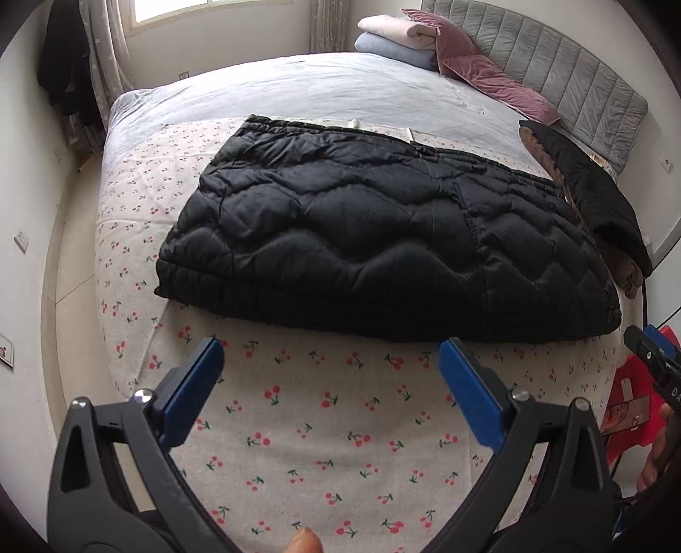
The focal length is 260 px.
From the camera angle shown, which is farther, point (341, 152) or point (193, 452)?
point (341, 152)

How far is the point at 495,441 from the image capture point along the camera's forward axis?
2.18 inches

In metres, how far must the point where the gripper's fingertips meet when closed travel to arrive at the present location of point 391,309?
0.084

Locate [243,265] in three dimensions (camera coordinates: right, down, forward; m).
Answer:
(-0.068, -0.002, 0.195)

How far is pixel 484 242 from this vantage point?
21.4 cm

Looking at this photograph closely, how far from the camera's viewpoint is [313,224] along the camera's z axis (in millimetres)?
211

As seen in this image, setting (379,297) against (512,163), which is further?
(512,163)

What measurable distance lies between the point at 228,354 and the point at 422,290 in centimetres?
17.0

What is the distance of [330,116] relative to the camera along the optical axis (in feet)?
1.717

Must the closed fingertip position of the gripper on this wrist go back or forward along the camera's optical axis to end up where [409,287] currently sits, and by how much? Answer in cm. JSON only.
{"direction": "forward", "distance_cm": 6.3}

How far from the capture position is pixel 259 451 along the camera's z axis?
0.158m

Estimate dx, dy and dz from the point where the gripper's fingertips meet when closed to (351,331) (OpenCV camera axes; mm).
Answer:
(17, 18, 82)

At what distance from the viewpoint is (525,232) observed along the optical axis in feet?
0.732

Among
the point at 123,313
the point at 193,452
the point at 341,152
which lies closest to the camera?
the point at 193,452

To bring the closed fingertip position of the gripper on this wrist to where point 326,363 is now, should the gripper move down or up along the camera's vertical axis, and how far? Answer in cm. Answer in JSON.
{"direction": "down", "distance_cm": 4.6}

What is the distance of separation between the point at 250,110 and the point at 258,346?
23.10 inches

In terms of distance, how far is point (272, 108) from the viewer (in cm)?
55.6

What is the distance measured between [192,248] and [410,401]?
22.6cm

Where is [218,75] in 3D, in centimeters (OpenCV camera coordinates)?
(-48.6, -84.0, 83.0)

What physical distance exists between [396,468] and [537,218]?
30.9cm

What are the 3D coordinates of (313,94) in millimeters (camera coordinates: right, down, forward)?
(-51, -500, 631)

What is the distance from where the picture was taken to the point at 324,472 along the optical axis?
153mm

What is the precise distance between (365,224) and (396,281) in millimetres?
53

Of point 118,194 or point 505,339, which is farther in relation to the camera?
point 118,194

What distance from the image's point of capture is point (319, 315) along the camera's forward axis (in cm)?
20.4

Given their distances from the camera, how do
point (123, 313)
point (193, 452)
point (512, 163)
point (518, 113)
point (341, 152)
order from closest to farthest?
point (193, 452), point (123, 313), point (341, 152), point (512, 163), point (518, 113)

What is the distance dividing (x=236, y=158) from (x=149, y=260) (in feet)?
0.516
